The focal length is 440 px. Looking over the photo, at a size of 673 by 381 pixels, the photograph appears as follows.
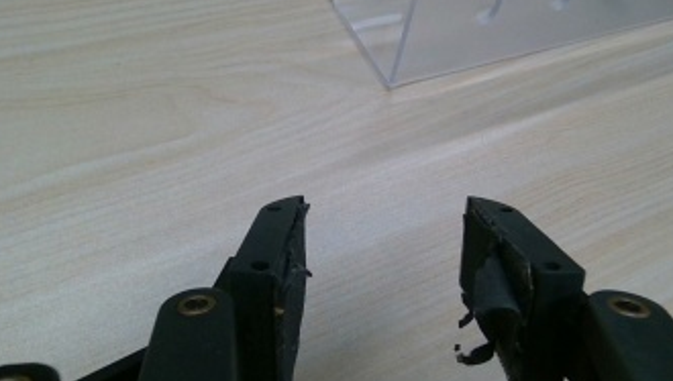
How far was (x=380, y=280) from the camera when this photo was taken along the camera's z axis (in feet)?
0.47

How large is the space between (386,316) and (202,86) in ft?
0.38

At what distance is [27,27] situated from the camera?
190 mm

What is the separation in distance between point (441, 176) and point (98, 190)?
0.401 ft

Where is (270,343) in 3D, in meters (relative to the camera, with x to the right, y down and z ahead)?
(-0.011, 0.026, 0.075)

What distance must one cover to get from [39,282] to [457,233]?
135mm

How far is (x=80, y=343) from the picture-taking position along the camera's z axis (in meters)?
0.12

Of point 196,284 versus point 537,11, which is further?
point 537,11

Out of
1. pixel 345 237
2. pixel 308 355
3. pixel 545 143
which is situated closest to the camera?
pixel 308 355

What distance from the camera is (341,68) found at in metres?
0.20

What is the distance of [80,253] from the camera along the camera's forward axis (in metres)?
0.14

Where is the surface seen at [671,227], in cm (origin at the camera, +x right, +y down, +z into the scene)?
(13.1, 1.4, 16.7)

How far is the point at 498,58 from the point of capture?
20.4 centimetres

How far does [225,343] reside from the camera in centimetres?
6.1

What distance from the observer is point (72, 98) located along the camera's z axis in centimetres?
17.2

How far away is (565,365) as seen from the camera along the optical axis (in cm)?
7.3

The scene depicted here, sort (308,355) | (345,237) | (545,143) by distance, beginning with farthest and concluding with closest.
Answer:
1. (545,143)
2. (345,237)
3. (308,355)

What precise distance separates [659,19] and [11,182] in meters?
0.31

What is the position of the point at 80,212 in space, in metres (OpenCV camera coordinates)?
(-0.084, 0.007, 0.147)

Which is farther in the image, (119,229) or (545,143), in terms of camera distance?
(545,143)

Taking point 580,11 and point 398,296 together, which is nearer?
point 398,296

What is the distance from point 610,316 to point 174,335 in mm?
64

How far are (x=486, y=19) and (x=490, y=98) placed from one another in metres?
0.03
